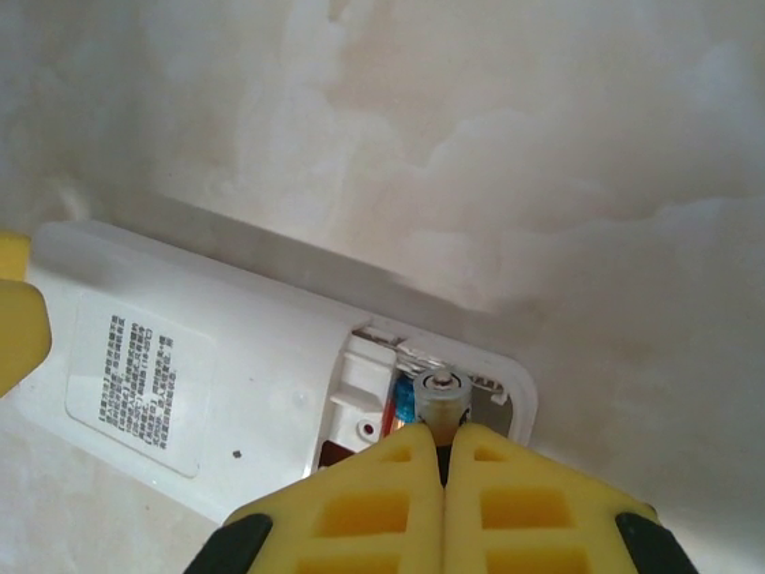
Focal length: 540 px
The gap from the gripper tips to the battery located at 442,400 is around 0.5 inches.
